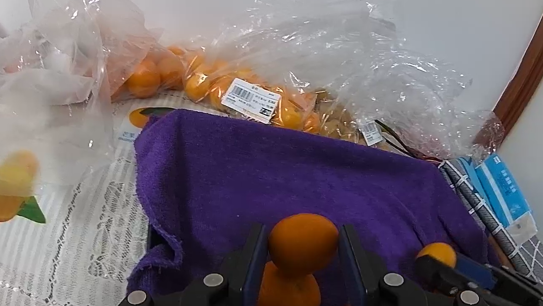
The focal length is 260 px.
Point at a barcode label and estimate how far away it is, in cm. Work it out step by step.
Pixel: (252, 102)
Edge pixels: (226, 90), (275, 111)
Size in pixels = √((275 - 226)² + (111 - 90)²) = 53 px
Actual size ≈ 5.9 cm
Depth = focal length × actual size / size in pixels = 260 × 5.9 / 53 = 28.9 cm
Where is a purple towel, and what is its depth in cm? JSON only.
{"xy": [265, 167], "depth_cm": 22.3}
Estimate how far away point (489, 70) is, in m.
0.473
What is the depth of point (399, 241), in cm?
22.9
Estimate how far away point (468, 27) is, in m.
0.387
